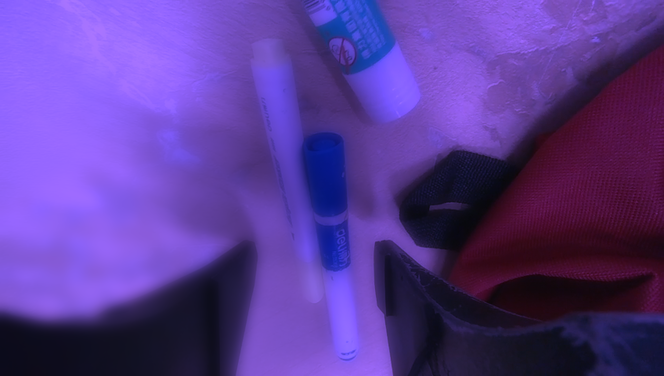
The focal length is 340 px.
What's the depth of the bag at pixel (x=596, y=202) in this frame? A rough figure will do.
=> 12 centimeters
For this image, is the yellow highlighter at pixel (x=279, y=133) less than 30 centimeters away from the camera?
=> Yes
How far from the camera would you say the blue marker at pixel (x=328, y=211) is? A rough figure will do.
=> 13 centimeters
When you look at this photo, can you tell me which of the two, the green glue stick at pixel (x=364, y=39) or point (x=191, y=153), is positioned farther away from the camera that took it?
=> Point (x=191, y=153)
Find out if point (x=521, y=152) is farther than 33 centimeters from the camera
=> No
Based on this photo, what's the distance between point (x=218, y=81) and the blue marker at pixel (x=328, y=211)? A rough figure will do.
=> 6 centimeters
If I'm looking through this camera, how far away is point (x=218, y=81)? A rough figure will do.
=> 11 centimeters
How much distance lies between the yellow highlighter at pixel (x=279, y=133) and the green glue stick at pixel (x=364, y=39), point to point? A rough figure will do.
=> 4 centimeters
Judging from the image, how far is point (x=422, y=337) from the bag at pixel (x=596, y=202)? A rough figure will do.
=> 9 centimeters
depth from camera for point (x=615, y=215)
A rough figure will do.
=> 12 centimeters
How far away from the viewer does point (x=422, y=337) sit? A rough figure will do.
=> 8 centimeters
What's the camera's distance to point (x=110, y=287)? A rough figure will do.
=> 15 centimeters
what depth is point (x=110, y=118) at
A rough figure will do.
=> 11 centimeters
